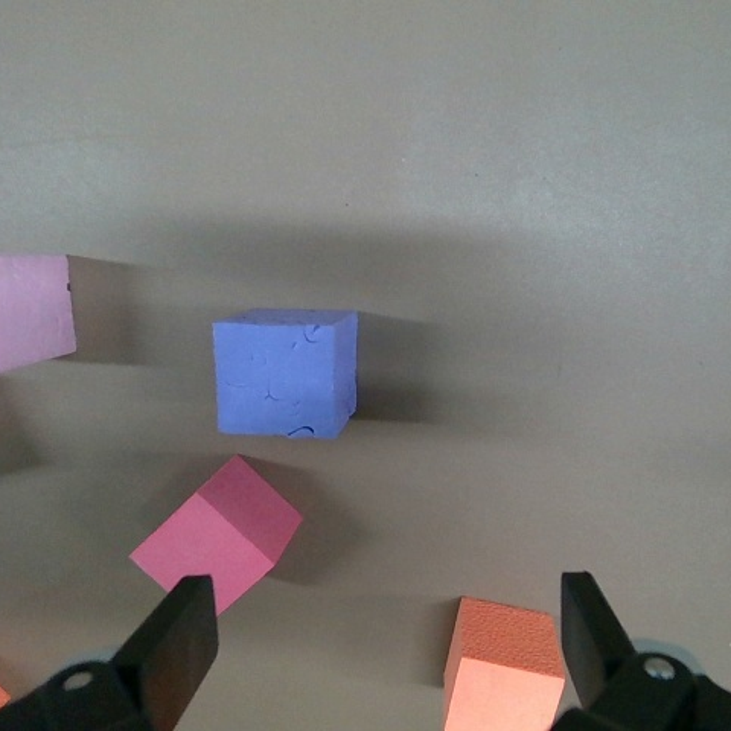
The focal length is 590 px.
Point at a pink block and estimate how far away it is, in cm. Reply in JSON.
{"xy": [233, 529], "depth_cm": 31.8}
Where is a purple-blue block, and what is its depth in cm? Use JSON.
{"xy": [284, 361], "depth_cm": 29.6}
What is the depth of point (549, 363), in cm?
34.7
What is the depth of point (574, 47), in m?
0.31
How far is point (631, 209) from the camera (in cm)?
32.5
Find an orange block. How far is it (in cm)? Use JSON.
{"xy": [504, 669], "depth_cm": 32.7}
